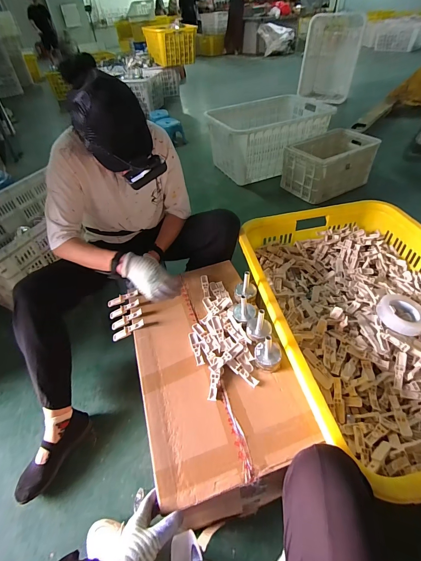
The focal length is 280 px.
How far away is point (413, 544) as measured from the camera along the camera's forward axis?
0.812 meters

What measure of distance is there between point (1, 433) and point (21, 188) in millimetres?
1097

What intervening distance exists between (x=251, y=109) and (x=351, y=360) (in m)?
2.143

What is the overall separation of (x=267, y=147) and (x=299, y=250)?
1.124 m

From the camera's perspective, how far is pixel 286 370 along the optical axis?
0.695 meters

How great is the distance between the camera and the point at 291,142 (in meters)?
1.865

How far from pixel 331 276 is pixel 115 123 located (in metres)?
0.806

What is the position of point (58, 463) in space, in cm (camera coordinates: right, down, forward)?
(-46.6, 55.9, 89.0)

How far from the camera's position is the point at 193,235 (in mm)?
1035

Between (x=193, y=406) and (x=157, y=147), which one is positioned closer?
(x=193, y=406)

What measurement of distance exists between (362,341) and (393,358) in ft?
0.267

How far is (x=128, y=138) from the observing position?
63.9cm

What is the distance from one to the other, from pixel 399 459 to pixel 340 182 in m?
1.596

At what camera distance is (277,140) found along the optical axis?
1857 millimetres

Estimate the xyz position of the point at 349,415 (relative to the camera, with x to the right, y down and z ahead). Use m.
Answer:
(0.336, 0.325, 0.714)

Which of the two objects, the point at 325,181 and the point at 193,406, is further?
the point at 325,181

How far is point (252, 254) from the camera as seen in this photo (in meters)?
0.907

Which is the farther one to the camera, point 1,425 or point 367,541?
point 1,425

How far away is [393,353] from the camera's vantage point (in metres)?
0.768

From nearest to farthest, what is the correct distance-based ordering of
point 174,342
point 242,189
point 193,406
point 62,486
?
1. point 193,406
2. point 174,342
3. point 62,486
4. point 242,189

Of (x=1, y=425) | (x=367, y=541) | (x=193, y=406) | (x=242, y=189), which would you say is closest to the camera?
(x=367, y=541)

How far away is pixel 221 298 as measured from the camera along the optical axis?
0.853m

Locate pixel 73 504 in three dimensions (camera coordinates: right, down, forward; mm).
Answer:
(-399, 649, 850)
